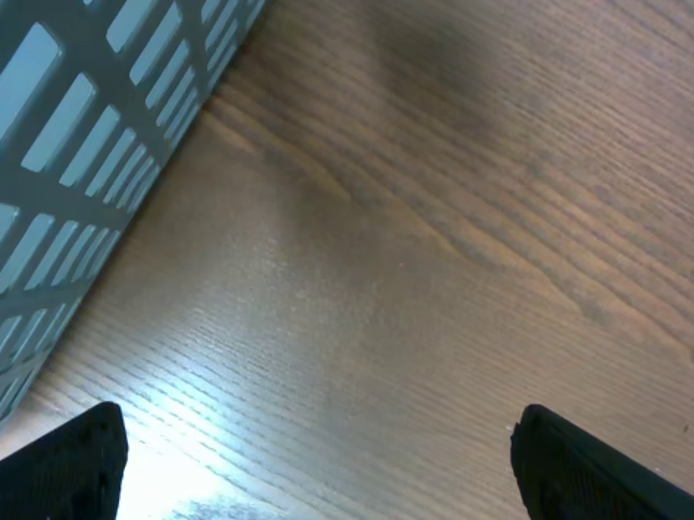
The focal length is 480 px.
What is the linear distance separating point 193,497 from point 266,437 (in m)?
0.05

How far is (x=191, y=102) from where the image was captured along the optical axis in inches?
8.44

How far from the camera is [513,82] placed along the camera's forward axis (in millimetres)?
311

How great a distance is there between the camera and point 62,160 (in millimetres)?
123

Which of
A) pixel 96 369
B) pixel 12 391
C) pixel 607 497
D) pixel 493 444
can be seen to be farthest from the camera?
pixel 493 444

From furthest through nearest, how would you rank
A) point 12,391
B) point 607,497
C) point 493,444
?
point 493,444
point 12,391
point 607,497

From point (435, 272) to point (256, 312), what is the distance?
4.39 inches

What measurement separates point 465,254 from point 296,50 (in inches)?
6.43

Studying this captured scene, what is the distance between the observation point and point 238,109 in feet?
0.93

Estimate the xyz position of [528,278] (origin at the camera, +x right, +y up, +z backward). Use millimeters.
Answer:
(113, -12, -305)

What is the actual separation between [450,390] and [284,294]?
117 millimetres

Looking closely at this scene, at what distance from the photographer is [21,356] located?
0.18 meters

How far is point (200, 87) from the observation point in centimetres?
21.4

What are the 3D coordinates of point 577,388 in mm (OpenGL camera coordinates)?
(144, -81, -306)

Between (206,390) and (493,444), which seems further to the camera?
(493,444)

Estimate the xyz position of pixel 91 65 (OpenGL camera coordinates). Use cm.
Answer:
(-6.1, 4.7, -11.1)

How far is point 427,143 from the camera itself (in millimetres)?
301

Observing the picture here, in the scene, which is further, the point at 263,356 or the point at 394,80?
the point at 394,80

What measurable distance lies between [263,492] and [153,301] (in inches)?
5.07

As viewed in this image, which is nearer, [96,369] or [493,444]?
[96,369]

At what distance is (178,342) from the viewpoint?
272mm

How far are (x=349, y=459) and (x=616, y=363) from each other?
18.0cm

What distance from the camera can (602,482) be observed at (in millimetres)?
69
